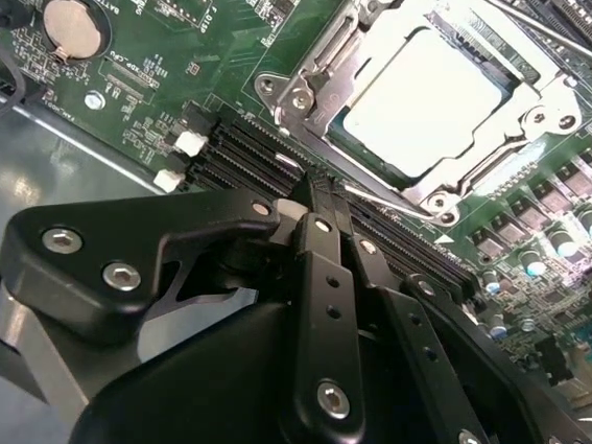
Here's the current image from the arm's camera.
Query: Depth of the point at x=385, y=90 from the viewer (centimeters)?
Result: about 14.1 cm
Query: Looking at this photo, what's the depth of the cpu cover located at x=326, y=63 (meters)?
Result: about 0.139 m
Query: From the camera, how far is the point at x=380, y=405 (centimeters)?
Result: about 7.4 cm
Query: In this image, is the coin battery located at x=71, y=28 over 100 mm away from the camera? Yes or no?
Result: yes
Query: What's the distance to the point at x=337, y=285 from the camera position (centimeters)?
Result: about 9.3 cm
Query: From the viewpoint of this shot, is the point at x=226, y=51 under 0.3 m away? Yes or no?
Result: yes
